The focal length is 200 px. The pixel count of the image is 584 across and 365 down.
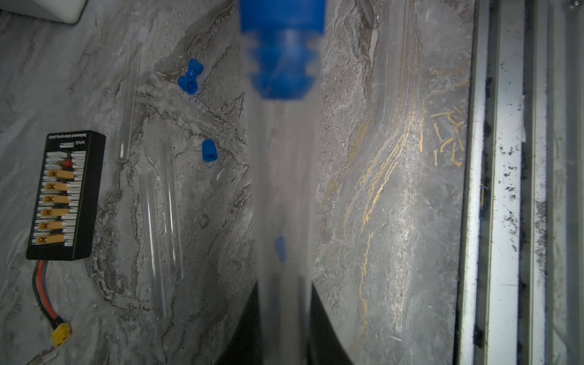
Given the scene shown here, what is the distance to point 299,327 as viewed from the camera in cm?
7.9

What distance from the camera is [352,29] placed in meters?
0.230

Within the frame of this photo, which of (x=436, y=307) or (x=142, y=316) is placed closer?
(x=436, y=307)

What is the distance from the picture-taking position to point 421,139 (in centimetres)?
20.0

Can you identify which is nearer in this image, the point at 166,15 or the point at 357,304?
the point at 357,304

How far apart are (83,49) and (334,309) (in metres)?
0.464

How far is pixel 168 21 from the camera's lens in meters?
0.279

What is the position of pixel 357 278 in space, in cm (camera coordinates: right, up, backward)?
(6.5, -9.3, -19.1)

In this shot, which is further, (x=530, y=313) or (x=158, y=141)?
(x=158, y=141)

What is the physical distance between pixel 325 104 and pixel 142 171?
22.9cm

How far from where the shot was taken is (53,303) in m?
0.242

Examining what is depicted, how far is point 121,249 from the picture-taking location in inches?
9.35

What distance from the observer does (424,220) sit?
0.621ft

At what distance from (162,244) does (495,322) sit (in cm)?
32.1

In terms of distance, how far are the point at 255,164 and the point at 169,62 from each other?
0.589ft

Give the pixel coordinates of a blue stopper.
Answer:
[281, 47]

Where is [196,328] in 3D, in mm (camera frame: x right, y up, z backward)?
(-94, -150, -209)

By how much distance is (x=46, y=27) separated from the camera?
12.75 inches

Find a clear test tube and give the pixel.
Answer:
(284, 196)
